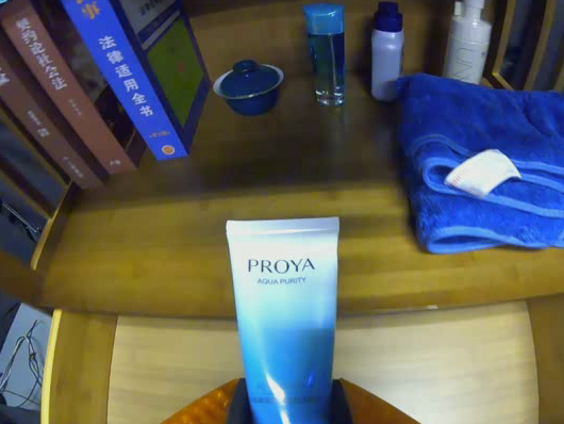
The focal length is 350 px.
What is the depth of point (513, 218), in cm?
21.7
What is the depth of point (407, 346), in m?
0.323
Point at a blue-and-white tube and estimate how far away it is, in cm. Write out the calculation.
Location: (285, 330)
Edges: (240, 353), (334, 349)
Apparent size = sqrt((334 - 240)^2 + (353 - 349)^2) = 94 px
Physical size: about 3.3 cm
Distance from the camera = focal length * physical size / apparent size = 350 * 3.3 / 94 = 12.3 cm
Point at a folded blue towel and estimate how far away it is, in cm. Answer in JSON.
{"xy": [498, 160], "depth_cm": 20.7}
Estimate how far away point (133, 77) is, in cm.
24.1
